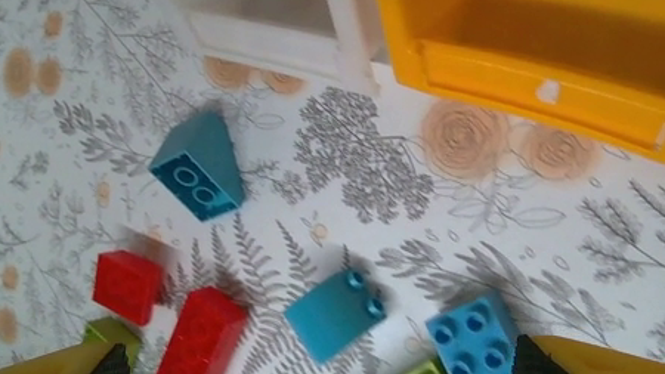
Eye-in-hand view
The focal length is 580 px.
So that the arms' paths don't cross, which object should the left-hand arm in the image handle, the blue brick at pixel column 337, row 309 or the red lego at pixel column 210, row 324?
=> The red lego.
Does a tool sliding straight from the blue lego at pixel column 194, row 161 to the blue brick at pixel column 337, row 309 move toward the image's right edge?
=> Yes.
